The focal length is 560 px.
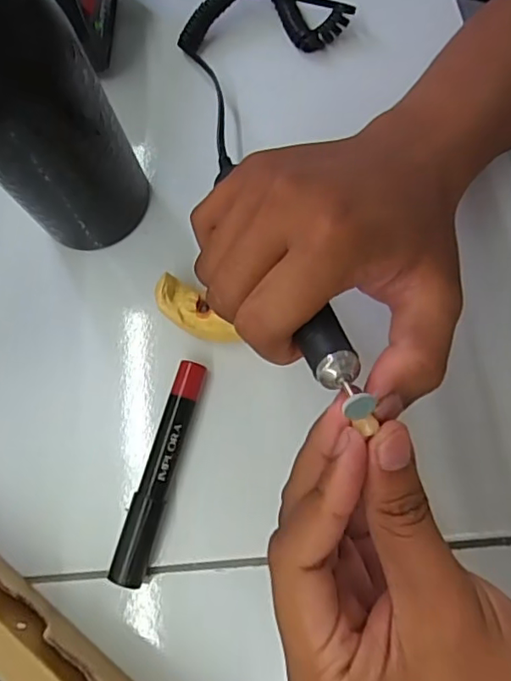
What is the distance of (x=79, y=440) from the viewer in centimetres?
33.0

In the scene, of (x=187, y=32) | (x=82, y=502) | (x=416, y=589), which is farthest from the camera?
(x=187, y=32)

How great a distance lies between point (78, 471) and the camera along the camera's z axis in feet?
1.067

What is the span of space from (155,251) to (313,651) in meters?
0.227

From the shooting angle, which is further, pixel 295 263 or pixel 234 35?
pixel 234 35

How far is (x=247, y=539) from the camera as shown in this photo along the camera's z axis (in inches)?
11.98

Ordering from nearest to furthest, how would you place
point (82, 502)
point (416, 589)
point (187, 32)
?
1. point (416, 589)
2. point (82, 502)
3. point (187, 32)

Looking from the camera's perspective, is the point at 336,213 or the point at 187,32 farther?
the point at 187,32

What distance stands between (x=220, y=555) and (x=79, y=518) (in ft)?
0.257

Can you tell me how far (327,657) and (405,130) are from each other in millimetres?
207

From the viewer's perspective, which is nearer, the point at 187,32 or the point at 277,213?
the point at 277,213

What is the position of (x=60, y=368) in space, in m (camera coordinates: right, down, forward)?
(-0.117, 0.014, 0.337)

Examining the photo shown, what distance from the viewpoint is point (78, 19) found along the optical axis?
0.318 m

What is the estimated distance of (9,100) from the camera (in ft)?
0.711

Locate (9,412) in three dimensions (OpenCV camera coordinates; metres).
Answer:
(-0.143, 0.038, 0.330)

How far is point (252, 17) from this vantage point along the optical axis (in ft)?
1.234

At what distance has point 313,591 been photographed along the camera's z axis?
192mm

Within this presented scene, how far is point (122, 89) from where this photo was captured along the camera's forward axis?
0.379m

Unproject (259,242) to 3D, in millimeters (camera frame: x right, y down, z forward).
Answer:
(1, -39, 212)

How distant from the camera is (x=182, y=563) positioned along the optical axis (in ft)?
0.993

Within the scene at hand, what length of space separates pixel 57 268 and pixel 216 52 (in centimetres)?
19.2

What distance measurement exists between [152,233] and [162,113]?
0.117m

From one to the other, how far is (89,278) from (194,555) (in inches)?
6.50
